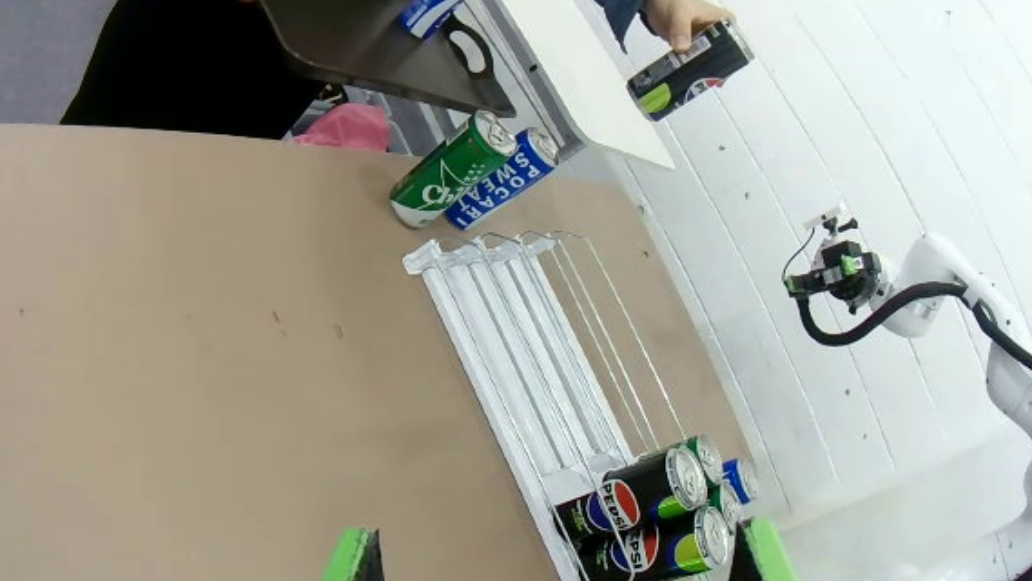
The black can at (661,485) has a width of 4.9cm.
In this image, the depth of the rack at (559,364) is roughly 72.3cm.
